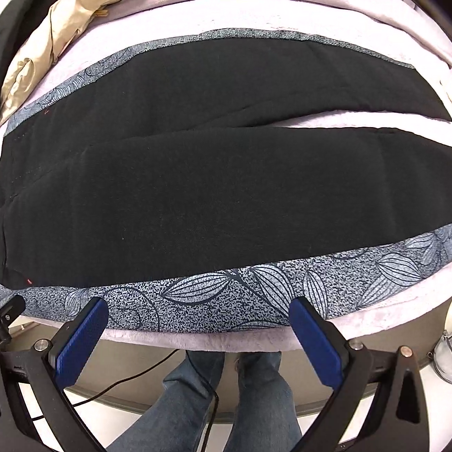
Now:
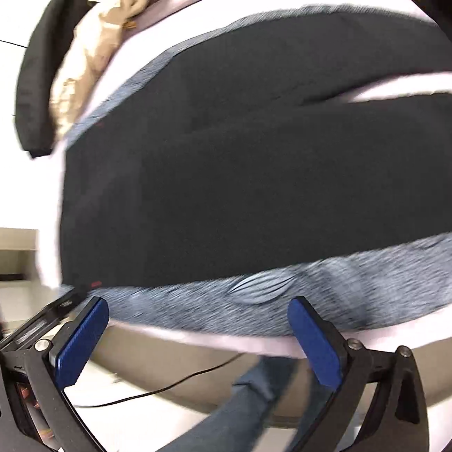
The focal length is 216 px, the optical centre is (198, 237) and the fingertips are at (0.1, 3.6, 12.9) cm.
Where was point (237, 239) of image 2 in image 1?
[176, 241]
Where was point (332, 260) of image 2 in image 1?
[263, 265]
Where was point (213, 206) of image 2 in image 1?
[154, 207]
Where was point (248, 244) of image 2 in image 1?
[185, 247]
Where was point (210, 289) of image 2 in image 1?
[148, 289]
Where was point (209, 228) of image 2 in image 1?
[148, 228]
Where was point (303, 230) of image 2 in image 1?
[238, 237]
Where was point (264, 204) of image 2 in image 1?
[204, 211]
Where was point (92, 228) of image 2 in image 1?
[29, 220]
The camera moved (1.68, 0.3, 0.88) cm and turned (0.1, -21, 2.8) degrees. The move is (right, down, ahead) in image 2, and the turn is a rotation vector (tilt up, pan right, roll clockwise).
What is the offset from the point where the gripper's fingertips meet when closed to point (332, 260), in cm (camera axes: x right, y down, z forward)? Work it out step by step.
Match in image 1: (263, 265)
Lens distortion: too large to triangulate
Depth by eye: about 13.1 cm
Right of the camera: about 9.5 cm
Down from the camera: about 1.7 cm
From the fingertips = (right, down, depth) - fingertips = (9.5, 1.7, 13.1) - (0.1, 3.6, 12.9) = (9.4, -1.9, 0.2) cm
Is that point where the fingertips would close? no
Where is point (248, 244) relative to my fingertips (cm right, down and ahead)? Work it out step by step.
Match in image 1: (185, 247)
Lens distortion: small
Corrected for the turn = (185, 247) rotated by (-0.1, 21, -2.8) degrees = (267, 246)
Shift in x = 267 - 248 = 19 px
Pixels from centre = 267 - 198 = 69 px
Depth = (focal length * move right - pixels from centre * move ahead) / shift = (216 * 1.68 - 69 * 0.88) / 19 = (362.88 - 60.72) / 19 = 302.16 / 19 = 15.9 cm
Right of the camera = (x - centre x) * depth / focal length = (248 - 198) * 15.9 / 216 = 3.7 cm
Down from the camera = (y - centre y) * depth / focal length = (244 - 237) * 15.9 / 216 = 0.5 cm
From the fingertips = (right, down, depth) - fingertips = (3.7, 0.5, 15.9) - (0.1, 3.6, 12.9) = (3.6, -3.1, 3.0) cm
Is that point where the fingertips would close? no
